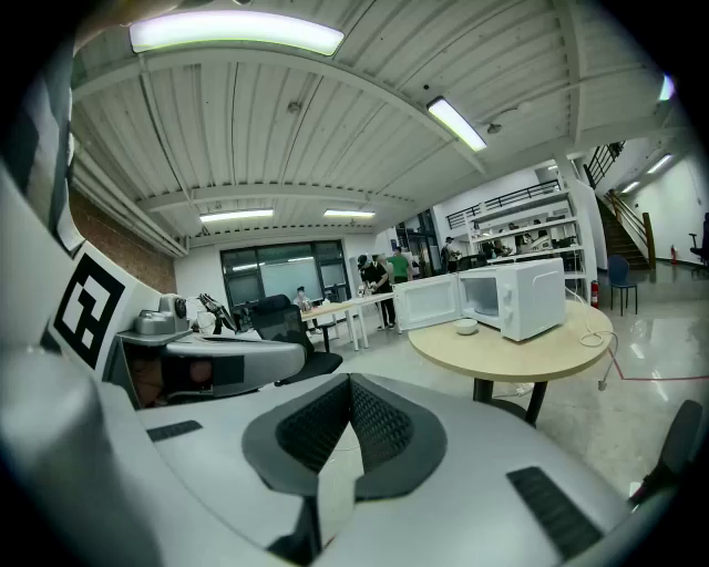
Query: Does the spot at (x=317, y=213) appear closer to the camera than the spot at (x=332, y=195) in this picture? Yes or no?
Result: No.
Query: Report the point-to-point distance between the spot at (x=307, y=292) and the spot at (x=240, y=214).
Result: 278 centimetres.
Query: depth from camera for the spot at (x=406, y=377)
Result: 163 centimetres.
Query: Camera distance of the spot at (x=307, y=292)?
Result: 466 centimetres.
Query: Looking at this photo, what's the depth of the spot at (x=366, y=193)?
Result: 323 centimetres.
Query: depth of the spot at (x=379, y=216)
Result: 457 centimetres.
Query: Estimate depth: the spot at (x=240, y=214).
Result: 226 centimetres.
